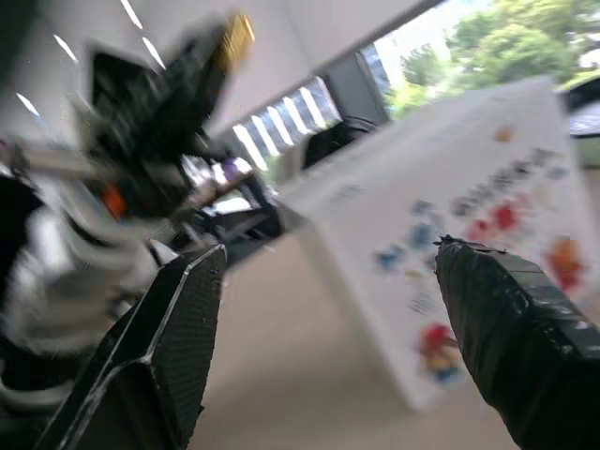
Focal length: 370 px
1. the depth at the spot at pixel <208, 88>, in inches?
6.4
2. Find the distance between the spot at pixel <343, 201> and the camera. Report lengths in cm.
19.5
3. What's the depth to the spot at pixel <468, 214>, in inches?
8.3
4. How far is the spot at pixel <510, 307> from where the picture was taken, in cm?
6.9
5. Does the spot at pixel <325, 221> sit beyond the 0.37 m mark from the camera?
No.
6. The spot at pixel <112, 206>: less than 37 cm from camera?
Yes.
